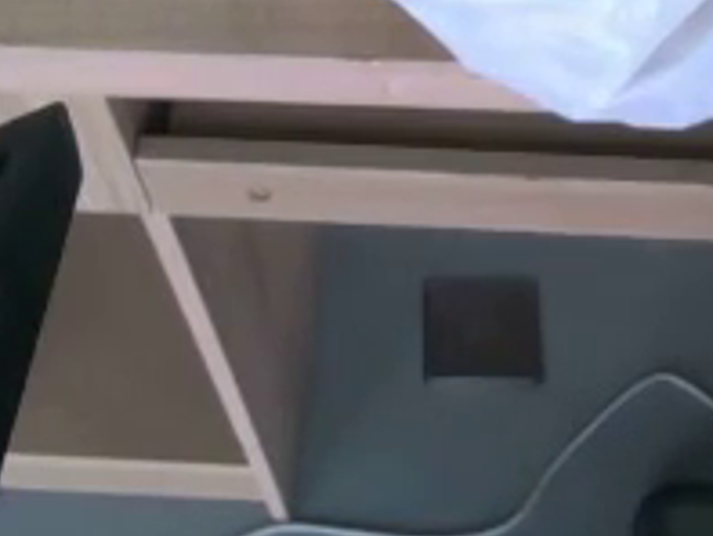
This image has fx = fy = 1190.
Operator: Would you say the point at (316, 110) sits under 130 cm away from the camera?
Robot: yes
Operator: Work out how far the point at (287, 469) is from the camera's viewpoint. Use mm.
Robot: It's about 1056 mm away.
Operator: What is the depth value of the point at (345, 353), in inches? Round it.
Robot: 46 in or so.
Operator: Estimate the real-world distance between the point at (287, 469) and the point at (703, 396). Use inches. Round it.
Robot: It's about 16 in.
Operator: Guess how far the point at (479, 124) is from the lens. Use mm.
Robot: It's roughly 549 mm from the lens.
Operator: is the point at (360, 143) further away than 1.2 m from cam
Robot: no
